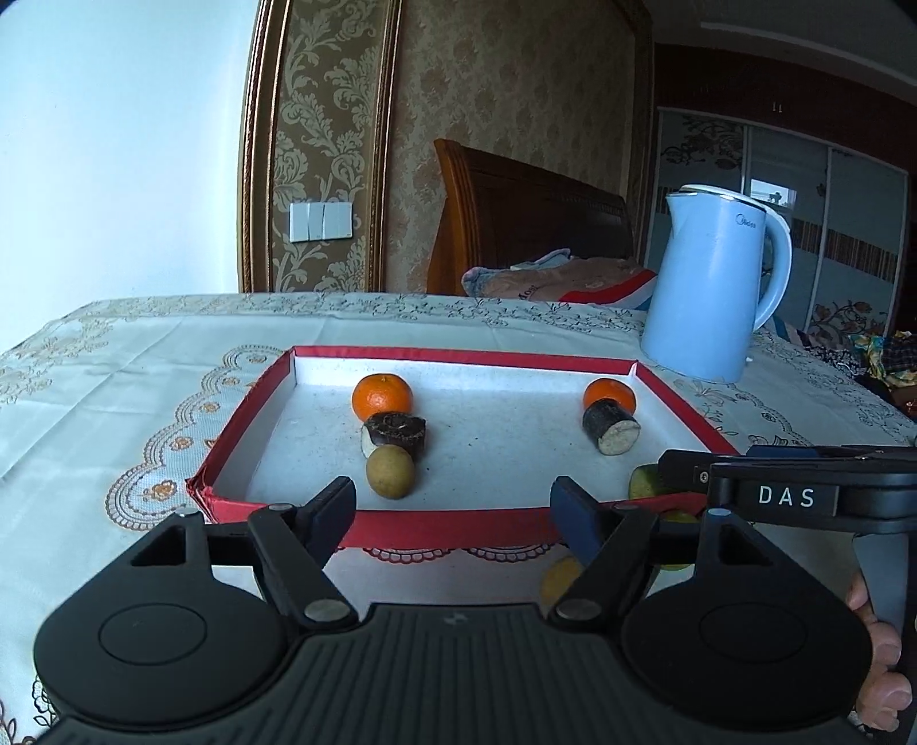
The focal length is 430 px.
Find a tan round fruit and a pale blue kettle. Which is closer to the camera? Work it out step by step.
Tan round fruit: pixel (390, 466), depth: about 22.8 cm
Pale blue kettle: pixel (705, 311), depth: about 44.0 cm
Comparison: 22.8 < 44.0
Closer: tan round fruit
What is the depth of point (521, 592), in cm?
18.2
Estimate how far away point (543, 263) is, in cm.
155.9
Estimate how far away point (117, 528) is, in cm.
17.4
